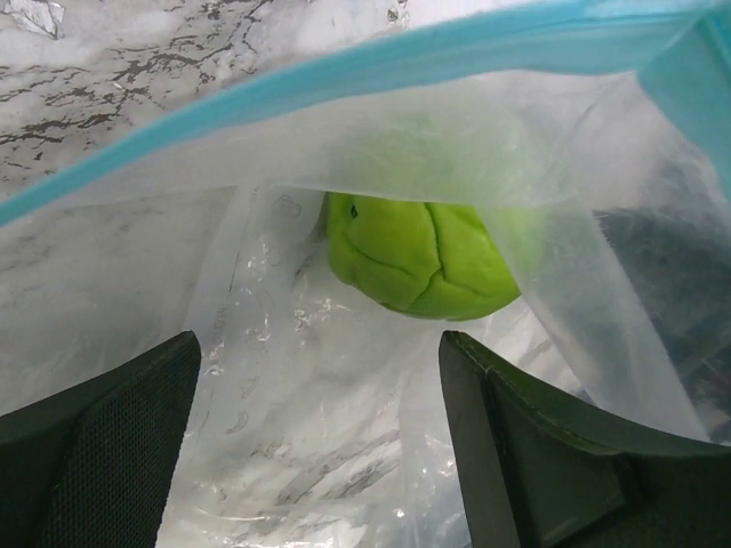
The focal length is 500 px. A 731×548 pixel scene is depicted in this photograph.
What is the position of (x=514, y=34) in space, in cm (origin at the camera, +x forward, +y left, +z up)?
(20.2, -6.0, 9.6)

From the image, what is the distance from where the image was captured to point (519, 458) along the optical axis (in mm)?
87

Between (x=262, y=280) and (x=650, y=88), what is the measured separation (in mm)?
218

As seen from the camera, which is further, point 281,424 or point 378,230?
point 281,424

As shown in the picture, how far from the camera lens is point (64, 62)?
0.378 feet

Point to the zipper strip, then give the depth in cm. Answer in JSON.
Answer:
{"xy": [232, 109], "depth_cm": 14.5}

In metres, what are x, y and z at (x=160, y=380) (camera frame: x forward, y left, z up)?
(0.114, 0.049, -0.025)

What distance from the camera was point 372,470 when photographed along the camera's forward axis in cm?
24.6

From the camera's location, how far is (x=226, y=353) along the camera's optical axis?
17.0cm

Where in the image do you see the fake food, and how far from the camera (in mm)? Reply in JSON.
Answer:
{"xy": [418, 257], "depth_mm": 150}

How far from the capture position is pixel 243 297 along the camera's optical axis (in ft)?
0.55

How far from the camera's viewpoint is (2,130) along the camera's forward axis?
11.2 cm

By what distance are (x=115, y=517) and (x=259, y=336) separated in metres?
0.09

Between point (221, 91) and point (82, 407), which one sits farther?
point (221, 91)

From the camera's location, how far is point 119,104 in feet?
0.41

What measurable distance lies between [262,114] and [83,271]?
0.226 feet

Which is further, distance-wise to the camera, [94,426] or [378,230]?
[378,230]

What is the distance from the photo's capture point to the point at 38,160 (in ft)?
0.39
